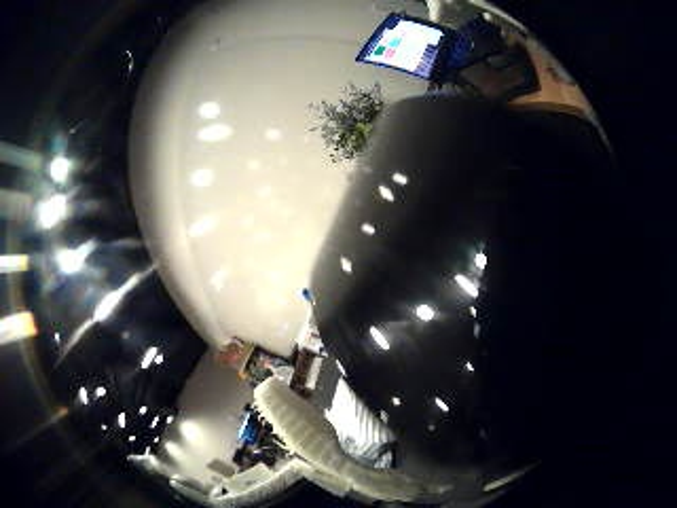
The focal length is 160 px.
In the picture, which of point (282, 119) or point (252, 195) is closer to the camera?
point (282, 119)

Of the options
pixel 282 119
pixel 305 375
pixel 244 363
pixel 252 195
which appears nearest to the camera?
pixel 282 119

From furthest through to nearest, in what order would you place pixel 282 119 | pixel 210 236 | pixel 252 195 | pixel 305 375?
pixel 305 375 → pixel 210 236 → pixel 252 195 → pixel 282 119

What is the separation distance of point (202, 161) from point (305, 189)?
70.2 centimetres

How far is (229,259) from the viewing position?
106.7 centimetres

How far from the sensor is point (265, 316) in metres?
1.332

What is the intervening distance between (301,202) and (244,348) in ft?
7.874

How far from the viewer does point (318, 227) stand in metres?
0.764

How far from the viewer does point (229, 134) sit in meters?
0.568

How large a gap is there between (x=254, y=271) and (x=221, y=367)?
5912 millimetres

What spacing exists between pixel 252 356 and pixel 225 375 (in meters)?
4.051

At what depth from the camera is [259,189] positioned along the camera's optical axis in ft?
2.359

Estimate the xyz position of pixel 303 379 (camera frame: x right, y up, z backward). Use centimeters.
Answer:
(-30.7, -119.7, -121.5)

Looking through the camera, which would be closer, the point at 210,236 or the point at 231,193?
the point at 231,193

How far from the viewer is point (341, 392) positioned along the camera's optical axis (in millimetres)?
270

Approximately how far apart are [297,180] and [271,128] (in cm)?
26.4

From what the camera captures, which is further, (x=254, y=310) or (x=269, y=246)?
(x=254, y=310)

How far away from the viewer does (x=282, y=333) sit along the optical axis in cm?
141.4

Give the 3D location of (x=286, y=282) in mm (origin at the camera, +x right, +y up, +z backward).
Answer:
(-335, -209, -1036)

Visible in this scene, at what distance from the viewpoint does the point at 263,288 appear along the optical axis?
1.144 m

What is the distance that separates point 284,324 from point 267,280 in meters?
0.514

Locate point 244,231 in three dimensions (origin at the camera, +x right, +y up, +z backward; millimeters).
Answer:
(-563, 121, -890)

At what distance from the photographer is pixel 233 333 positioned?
197.5cm
